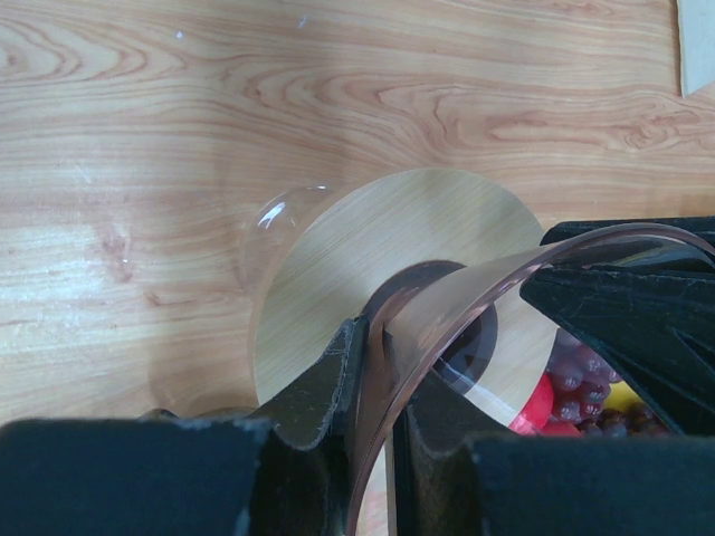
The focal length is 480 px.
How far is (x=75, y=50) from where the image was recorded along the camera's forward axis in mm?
231

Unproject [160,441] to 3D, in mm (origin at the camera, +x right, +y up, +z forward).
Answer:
(-13, -12, 33)

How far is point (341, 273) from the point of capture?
0.155 metres

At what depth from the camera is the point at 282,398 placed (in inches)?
3.40

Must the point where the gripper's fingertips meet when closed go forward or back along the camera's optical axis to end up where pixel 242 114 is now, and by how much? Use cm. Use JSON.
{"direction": "forward", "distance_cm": 11.5}

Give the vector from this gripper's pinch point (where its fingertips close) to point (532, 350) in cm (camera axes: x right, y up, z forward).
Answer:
(6.4, -1.3, 3.7)

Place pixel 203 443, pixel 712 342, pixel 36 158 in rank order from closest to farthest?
pixel 203 443 < pixel 712 342 < pixel 36 158

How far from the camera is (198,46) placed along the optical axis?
0.814 ft

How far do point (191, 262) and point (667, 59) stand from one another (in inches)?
14.72

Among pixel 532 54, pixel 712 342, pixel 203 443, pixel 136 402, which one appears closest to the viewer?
pixel 203 443

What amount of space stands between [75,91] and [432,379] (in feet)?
0.757

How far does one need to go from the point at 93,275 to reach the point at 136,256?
0.078 feet

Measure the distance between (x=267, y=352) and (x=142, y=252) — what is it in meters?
0.146

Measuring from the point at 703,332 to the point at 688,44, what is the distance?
0.370 meters

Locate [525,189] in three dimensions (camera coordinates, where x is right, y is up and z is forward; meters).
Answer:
(0.121, 0.057, 0.343)

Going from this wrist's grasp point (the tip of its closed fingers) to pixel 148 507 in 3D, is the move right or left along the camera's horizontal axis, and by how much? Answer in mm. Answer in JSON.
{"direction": "left", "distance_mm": 17}

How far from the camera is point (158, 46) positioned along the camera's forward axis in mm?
242

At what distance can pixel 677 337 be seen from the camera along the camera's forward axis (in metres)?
0.102

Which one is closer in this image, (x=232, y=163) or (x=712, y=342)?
(x=712, y=342)

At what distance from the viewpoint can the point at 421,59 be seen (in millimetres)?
291

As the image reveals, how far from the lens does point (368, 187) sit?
151 millimetres

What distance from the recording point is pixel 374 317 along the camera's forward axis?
0.522 feet

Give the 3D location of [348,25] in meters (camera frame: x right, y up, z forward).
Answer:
(-0.005, 0.136, 0.271)

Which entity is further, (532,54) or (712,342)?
(532,54)

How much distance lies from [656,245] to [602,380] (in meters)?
0.224

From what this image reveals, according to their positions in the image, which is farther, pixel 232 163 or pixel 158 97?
pixel 232 163

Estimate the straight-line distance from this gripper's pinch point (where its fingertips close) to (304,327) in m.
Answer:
0.022
